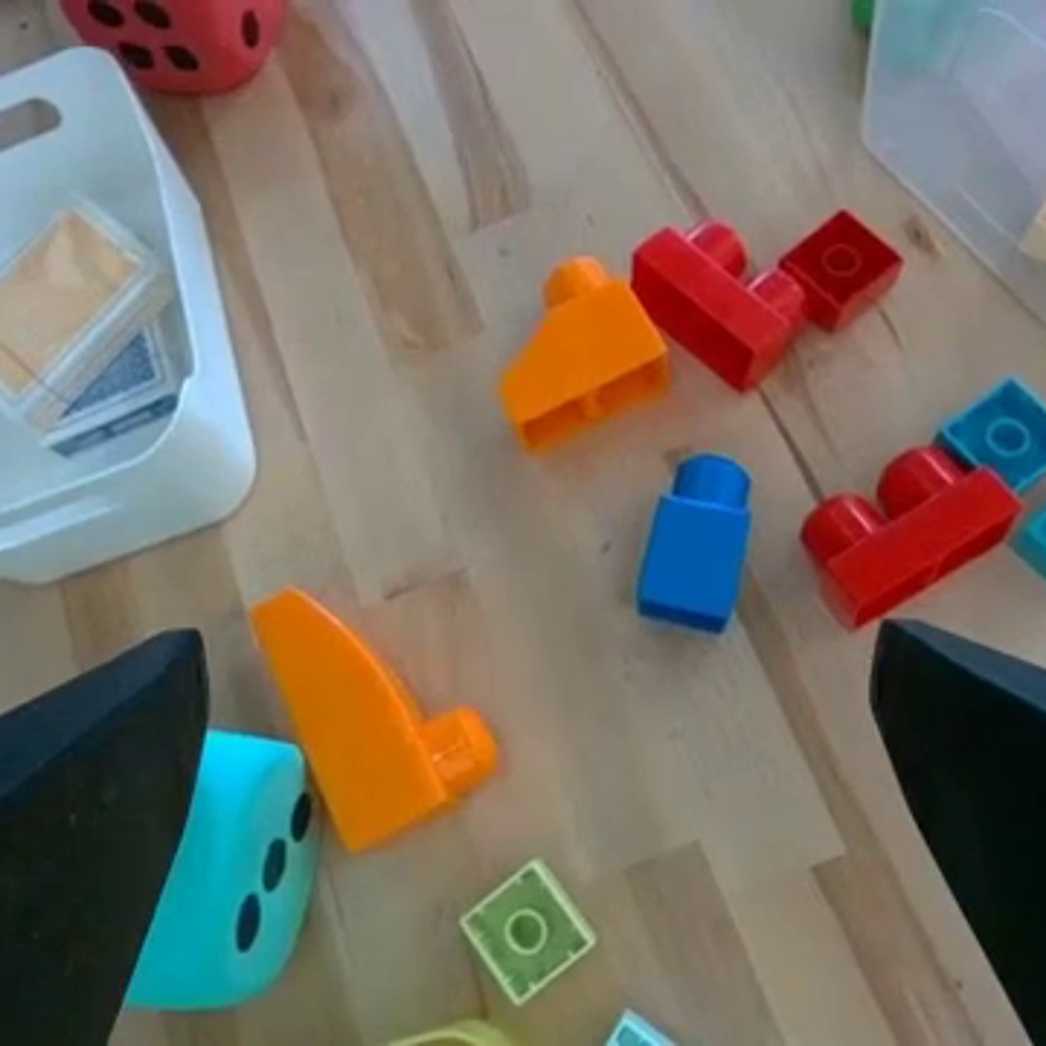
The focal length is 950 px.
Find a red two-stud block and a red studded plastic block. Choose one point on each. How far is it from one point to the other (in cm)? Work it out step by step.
Red two-stud block: pixel (890, 553), depth ≈ 30.8 cm
Red studded plastic block: pixel (844, 262), depth ≈ 35.7 cm
Difference in the image plane ≈ 10.8 cm
Depth difference = 35.7 - 30.8 = 4.9 cm
Straight-line distance = √(difference in the image plane² + depth difference²) = √(10.8² + 4.9²) = 11.9 cm
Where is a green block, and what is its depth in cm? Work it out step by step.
Position in the image: (527, 928)
Edge pixels: (496, 891), (559, 974)
Span in pixels = √((559 - 496)² + (974 - 891)²) = 104 px
Real span ≈ 3.2 cm
Distance = focal length · real span / span in pixels = 950 · 3.2 / 104 = 29.2 cm
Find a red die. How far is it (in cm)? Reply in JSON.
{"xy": [193, 45], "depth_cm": 43.0}
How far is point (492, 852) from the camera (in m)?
0.335
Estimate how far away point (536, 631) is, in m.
0.355
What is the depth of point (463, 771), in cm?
32.2
